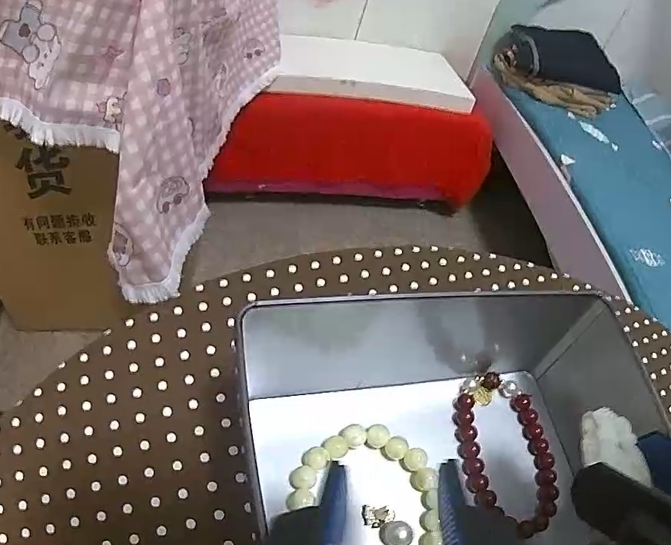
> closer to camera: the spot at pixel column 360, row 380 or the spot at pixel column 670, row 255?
spot at pixel column 360, row 380
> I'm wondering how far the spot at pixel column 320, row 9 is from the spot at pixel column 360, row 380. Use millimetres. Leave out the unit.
1307
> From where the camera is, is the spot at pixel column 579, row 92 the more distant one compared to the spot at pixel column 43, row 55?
yes
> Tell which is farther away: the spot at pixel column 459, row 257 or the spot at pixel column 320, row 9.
spot at pixel column 320, row 9
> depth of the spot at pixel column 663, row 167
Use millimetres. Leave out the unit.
1133
